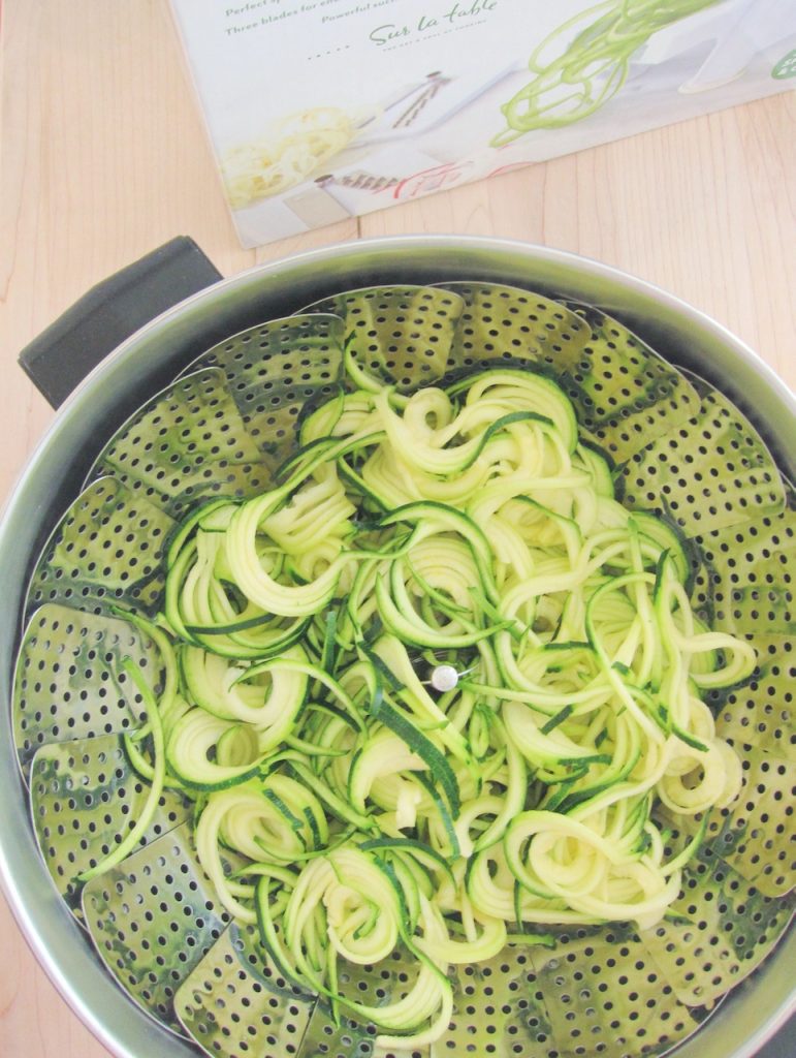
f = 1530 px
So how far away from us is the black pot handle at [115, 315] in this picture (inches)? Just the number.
19.5
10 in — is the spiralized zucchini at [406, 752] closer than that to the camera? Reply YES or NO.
NO
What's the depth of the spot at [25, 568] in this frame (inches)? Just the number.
19.2
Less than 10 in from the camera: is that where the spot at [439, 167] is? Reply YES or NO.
NO
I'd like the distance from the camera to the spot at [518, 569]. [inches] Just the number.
20.6
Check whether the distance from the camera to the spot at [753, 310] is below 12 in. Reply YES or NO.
NO
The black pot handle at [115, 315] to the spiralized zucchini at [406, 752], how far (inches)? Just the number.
6.8
